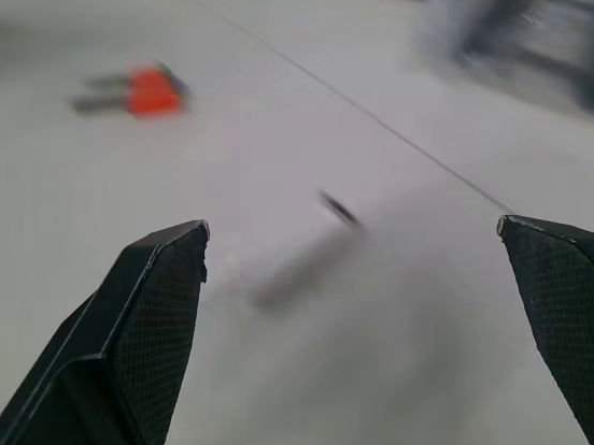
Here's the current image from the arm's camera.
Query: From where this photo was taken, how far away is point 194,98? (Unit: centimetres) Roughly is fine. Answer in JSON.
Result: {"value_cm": 28}
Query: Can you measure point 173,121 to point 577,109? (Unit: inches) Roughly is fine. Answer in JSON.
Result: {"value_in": 11}
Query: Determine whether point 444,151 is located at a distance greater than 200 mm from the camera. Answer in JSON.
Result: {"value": true}
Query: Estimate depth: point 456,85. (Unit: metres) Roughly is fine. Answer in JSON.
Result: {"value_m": 0.32}
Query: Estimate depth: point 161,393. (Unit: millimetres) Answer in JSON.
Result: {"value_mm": 73}
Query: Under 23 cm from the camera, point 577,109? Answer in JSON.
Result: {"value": false}
